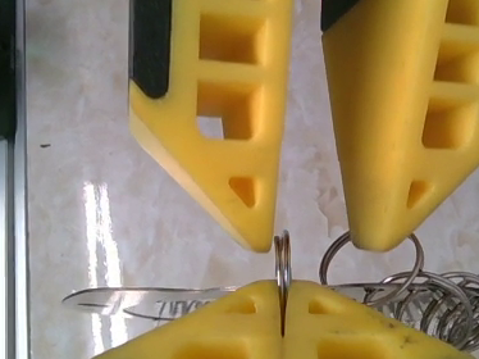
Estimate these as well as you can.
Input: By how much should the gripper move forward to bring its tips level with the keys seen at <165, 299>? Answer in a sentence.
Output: Projected onto the approach axis, the distance from the fingertips to the keys seen at <165, 299> comes to 24.3 cm.
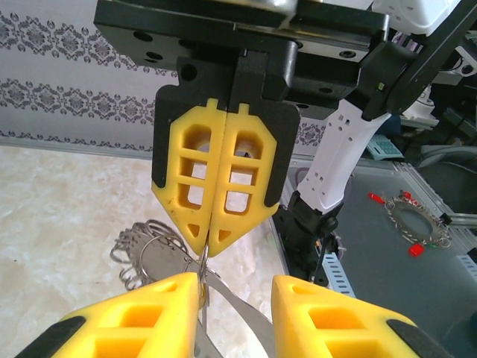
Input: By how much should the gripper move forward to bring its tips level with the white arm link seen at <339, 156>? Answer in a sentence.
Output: Projected onto the approach axis, the distance from the fingertips to the white arm link seen at <339, 156> comes to 32.4 cm.
